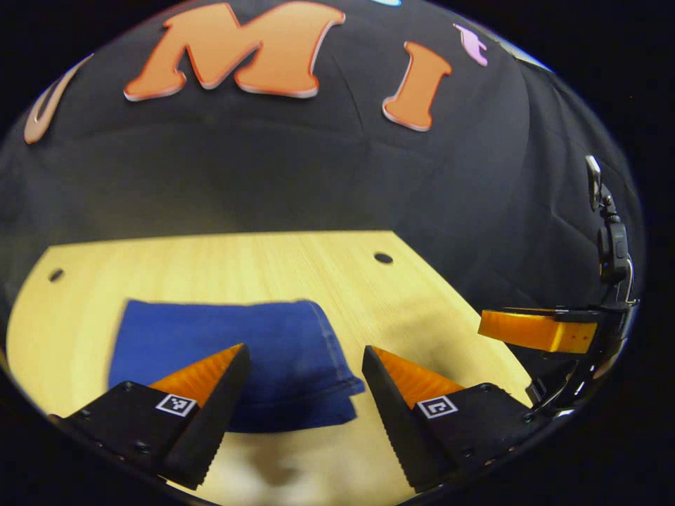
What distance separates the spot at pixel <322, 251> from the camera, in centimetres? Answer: The spot at pixel <322, 251> sits about 56.1 centimetres away.
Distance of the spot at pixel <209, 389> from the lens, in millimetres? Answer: That's 79 millimetres.
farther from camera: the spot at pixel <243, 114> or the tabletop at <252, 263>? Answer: The tabletop at <252, 263>, I'd say.
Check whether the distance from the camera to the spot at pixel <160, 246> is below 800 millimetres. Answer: yep
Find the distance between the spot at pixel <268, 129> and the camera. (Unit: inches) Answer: About 14.1 inches.
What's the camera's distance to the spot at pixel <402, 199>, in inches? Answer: The spot at pixel <402, 199> sits about 25.2 inches away.
